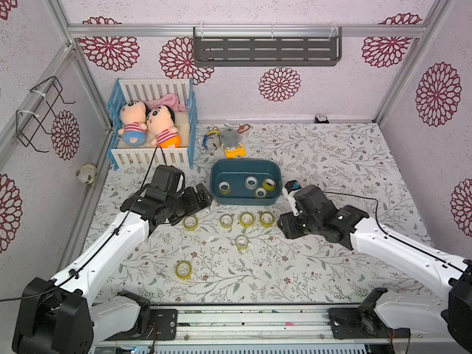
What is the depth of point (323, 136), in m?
1.200
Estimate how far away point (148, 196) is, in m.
0.648
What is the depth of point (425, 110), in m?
1.001
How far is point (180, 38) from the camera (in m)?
0.996
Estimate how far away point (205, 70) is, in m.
1.093
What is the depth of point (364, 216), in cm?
59.1
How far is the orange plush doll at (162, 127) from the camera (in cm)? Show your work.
Real size ≈ 15.7 cm
Opposite edges: (156, 106), (167, 148)
Apparent size = √((167 − 156)² + (148 − 106)²) = 43 px
Focal length ≈ 280 px
Distance from the camera = focal length × real size / apparent size = 280 × 15.7 / 43 = 102.2 cm
